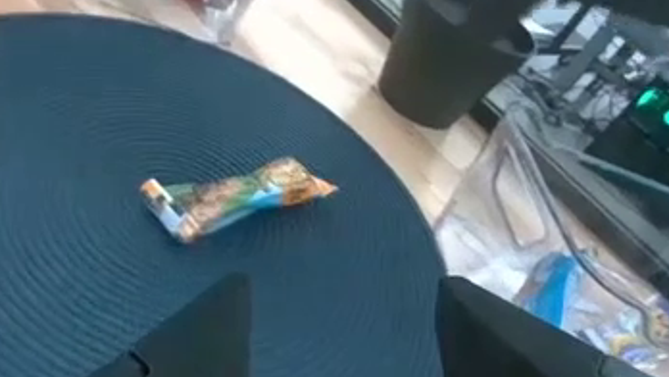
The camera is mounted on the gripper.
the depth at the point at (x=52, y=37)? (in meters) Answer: 0.415 meters
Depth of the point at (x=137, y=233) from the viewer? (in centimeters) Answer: 32.8 centimeters
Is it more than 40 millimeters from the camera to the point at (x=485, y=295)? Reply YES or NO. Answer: YES
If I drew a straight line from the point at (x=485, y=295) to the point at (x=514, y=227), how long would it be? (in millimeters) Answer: 288 millimeters
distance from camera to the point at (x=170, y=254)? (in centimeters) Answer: 32.8 centimeters
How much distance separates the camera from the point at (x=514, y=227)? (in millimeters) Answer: 373 millimeters
